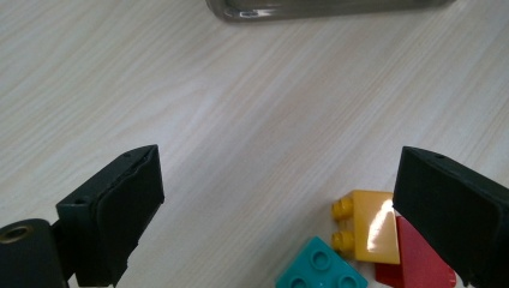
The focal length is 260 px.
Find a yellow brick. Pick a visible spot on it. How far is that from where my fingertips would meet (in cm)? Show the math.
Where the fingertips would meet: at (276, 161), depth: about 11.4 cm
Yellow brick: at (365, 241), depth: about 11.7 cm
Forward = object depth - fingertip depth = 11.7 - 11.4 = 0.3 cm
Right of the fingertips: about 4.1 cm
Down from the fingertips: about 3.7 cm
Straight-line distance = sqrt(forward^2 + right^2 + down^2) = sqrt(0.3^2 + 4.1^2 + 3.7^2) = 5.5 cm
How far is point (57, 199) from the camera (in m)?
0.17
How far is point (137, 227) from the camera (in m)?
0.08
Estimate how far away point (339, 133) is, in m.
0.17
